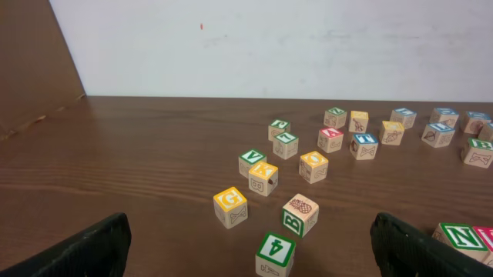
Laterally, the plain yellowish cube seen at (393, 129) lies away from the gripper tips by twenty-four centimetres to the right.
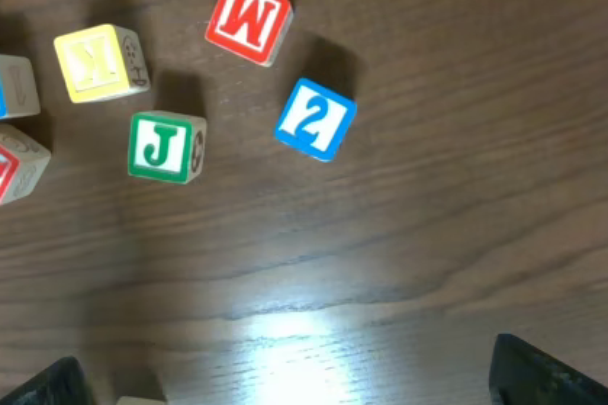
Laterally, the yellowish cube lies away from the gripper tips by eight centimetres to the left.
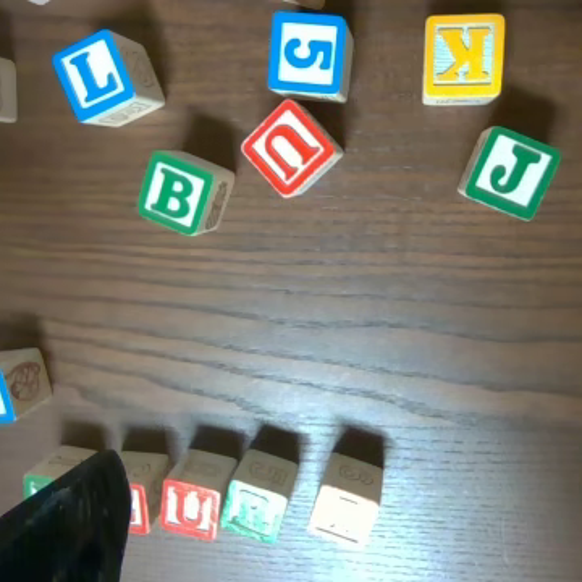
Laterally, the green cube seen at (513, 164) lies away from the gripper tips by seven centimetres to the right.
